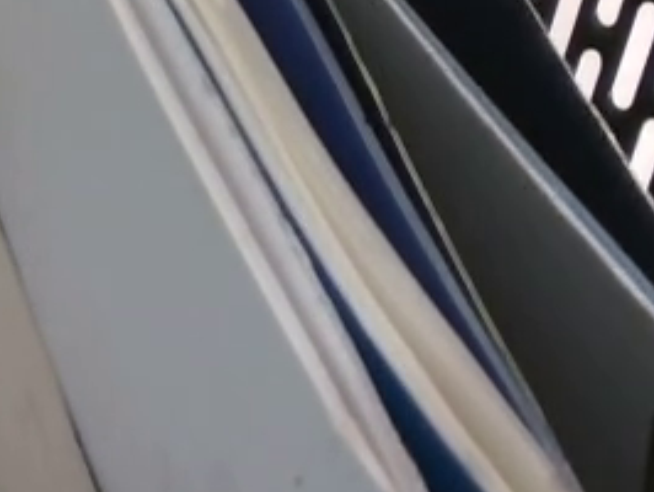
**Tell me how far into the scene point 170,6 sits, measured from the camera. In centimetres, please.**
Looks like 16.3 cm.

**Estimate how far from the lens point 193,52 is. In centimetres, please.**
The camera is 15.9 cm from point 193,52.

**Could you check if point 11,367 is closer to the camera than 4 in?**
No.

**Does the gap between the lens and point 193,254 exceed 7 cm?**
Yes.

